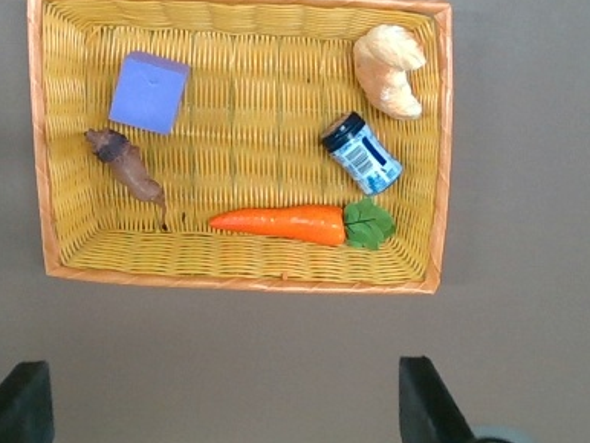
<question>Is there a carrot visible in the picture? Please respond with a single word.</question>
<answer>Yes</answer>
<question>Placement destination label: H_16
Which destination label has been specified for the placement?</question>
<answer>The label is H_16.</answer>
<question>How far off is the orange-rimmed yellow wicker tray at x=240, y=0 from the hand's fingertips?</question>
<answer>418 mm.</answer>
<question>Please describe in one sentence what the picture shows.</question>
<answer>The picture shows a yellow wicker basket on a grey surface, holding a blue-purple block, a brown animal-shaped figure, a carrot with green leaves, a blue jar with a black lid and a croissant-shaped item, with dark gripper parts at the lower edge.</answer>
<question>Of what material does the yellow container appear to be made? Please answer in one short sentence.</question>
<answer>It appears to be made of woven wicker.</answer>
